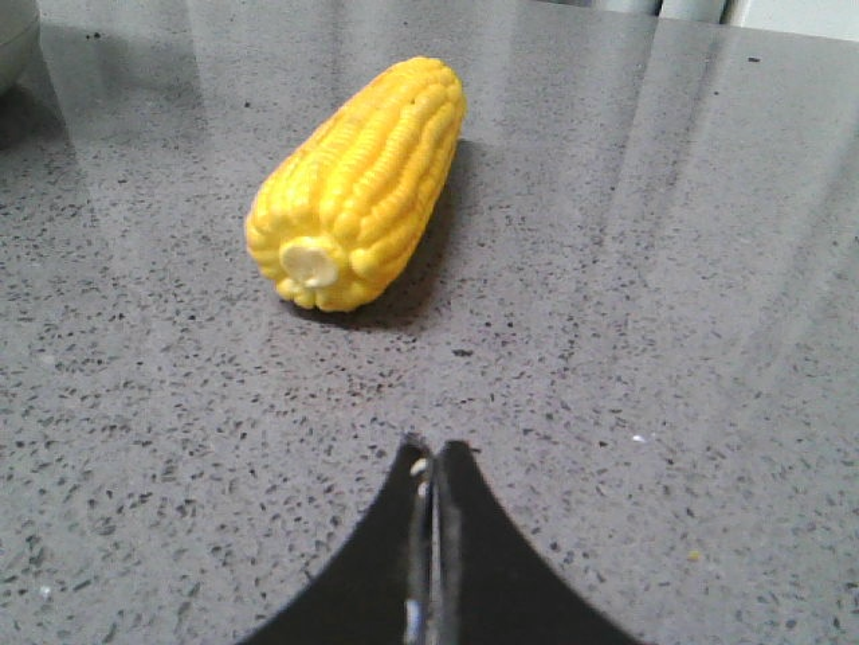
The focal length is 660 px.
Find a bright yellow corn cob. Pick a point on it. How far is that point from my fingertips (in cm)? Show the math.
Where the fingertips would meet: pixel (438, 487), depth ≈ 11.7 cm
Bright yellow corn cob: pixel (360, 182), depth ≈ 19.9 cm
Ahead = object depth - fingertip depth = 19.9 - 11.7 = 8.2 cm
Right of the fingertips ≈ -2.3 cm
Down from the fingertips ≈ -7.0 cm
Distance = sqrt(ahead^2 + right^2 + down^2) = sqrt(8.2^2 + (-2.3)^2 + (-7.0)^2) = 11.0 cm
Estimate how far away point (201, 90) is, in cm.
36.2
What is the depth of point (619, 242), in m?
0.269
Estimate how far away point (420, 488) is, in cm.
9.6
